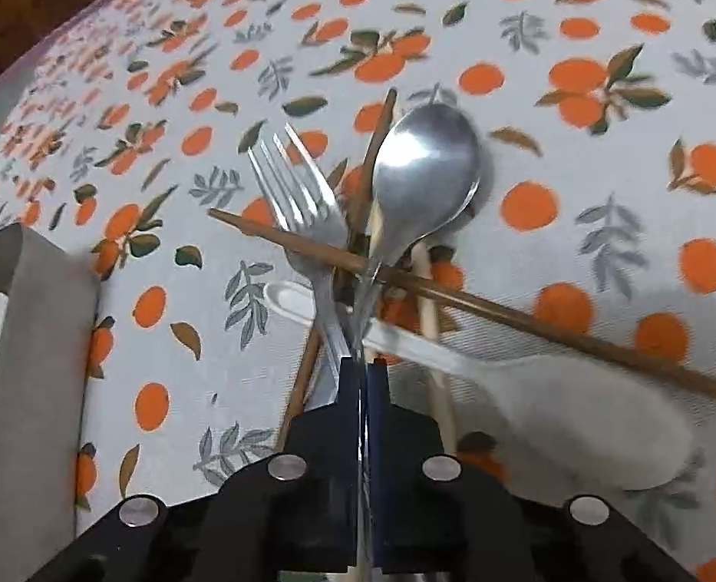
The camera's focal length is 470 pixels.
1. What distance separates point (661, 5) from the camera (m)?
0.177 m
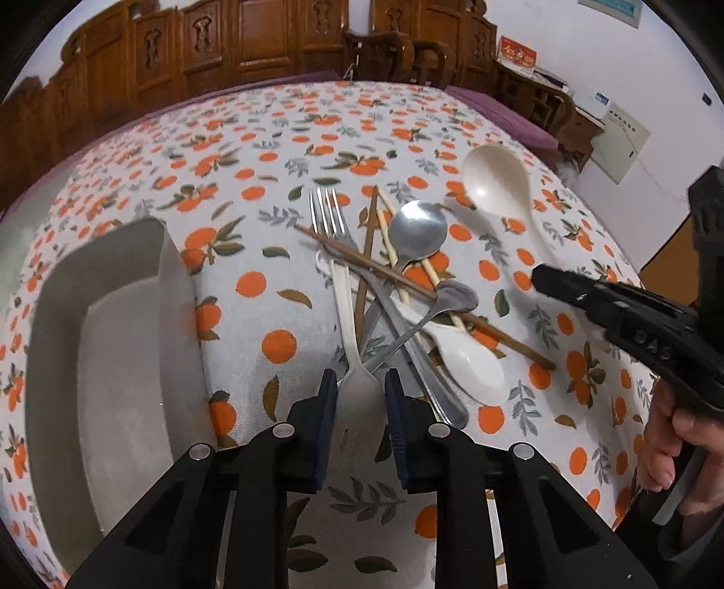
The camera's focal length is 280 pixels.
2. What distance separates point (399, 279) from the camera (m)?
0.180 m
